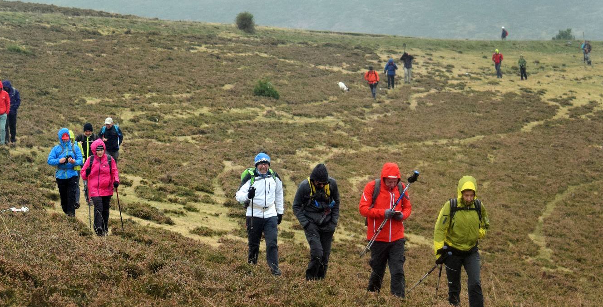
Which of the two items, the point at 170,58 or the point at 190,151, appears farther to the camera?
the point at 170,58

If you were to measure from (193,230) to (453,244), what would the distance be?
7949mm

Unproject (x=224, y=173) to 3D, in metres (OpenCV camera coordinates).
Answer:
(-3.06, 0.80, 22.94)

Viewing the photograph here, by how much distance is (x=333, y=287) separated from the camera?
33.2ft

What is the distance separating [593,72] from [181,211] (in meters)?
51.6

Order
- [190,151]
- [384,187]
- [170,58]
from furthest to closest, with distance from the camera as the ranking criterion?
[170,58] > [190,151] > [384,187]

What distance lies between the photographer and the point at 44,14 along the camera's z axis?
52618 mm

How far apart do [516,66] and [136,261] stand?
54.5 m

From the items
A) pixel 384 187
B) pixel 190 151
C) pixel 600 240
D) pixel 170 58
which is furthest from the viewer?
pixel 170 58

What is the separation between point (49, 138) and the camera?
22.9m

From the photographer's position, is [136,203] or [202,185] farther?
[202,185]

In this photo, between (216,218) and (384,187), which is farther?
(216,218)

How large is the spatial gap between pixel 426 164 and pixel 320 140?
5.68 m

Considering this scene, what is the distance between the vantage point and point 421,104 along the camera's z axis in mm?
41658

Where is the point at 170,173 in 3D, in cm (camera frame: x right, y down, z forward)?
(-488, 75, 2146)

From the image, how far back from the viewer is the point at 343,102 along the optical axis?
3988cm

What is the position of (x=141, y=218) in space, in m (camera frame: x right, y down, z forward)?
(-4.43, 1.81, 15.90)

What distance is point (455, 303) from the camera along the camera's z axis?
33.7ft

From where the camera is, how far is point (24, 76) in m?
32.6

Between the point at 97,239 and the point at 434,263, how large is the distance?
391 inches

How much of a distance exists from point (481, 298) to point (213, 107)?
26.3 meters

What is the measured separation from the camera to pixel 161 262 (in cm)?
954

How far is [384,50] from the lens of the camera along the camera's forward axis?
196 feet
